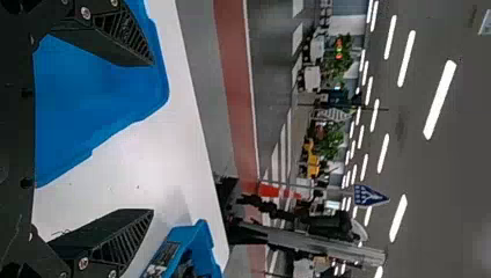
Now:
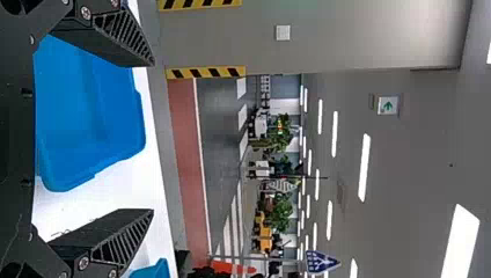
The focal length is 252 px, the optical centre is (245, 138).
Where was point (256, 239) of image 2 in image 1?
[303, 165]
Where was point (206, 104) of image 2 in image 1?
[257, 23]
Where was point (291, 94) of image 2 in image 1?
[356, 9]
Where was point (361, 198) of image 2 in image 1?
[427, 136]
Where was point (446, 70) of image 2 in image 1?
out of view
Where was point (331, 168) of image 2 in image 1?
[395, 99]
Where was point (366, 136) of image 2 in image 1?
[450, 62]
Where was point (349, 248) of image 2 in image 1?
[400, 183]
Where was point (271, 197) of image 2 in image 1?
[322, 125]
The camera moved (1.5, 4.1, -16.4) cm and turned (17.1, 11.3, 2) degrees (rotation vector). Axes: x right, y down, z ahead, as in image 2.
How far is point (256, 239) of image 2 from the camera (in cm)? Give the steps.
Match in image 1: (303, 165)
Lens distortion: small
Corrected for the turn = (303, 165) rotated by (-17.1, -11.3, -2) degrees = (257, 243)
Parallax in y = 243 - 239 = 4 px, too small to triangulate
Depth ≈ 873.6 cm
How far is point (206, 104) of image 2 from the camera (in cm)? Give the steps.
Match in image 1: (257, 23)
Lens distortion: small
Corrected for the turn = (257, 23) rotated by (-17.1, -11.3, -2) degrees = (205, 105)
Parallax in x = 205 - 206 = -1 px, too small to triangulate
Depth ≈ 402.2 cm
